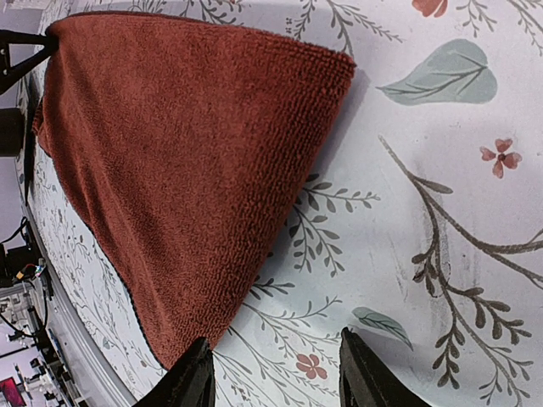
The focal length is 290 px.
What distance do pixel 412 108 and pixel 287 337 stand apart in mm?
96

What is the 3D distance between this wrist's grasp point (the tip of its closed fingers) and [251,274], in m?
0.03

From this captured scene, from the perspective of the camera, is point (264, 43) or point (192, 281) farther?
point (192, 281)

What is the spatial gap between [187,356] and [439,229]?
0.08 meters

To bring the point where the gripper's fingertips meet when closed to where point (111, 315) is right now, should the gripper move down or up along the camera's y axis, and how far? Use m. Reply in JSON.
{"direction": "down", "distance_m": 0.052}

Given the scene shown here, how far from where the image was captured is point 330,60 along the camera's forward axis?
0.07m

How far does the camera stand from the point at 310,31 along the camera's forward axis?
0.280 feet

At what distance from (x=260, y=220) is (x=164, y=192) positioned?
53mm

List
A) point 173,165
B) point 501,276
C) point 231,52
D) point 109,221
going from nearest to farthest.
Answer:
point 501,276
point 231,52
point 173,165
point 109,221

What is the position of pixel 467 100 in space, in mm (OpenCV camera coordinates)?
(53, -28, 63)

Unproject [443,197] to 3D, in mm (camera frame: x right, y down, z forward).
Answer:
(47, -1, 71)

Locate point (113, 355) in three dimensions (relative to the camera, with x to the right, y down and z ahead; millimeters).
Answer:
(-175, 169, 253)

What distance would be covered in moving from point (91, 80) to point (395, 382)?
22.5 centimetres

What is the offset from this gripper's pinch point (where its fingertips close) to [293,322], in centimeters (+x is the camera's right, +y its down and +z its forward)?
(0.7, -0.5, 1.3)

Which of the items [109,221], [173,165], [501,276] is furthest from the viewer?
[109,221]

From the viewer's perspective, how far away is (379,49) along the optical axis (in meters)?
0.07

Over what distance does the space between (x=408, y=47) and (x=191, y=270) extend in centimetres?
11.6

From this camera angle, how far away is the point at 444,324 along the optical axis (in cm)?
7.4

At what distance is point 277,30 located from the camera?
0.09 metres

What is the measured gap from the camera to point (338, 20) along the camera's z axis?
7.9 cm

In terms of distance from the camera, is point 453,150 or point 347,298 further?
point 347,298

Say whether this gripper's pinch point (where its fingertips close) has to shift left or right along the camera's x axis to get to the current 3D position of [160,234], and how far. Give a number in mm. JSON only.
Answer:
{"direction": "left", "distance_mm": 54}

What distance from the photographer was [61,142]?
0.660 feet

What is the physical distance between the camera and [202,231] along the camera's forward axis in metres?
0.11

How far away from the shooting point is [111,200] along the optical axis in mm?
156

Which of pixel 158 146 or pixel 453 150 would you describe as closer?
pixel 453 150
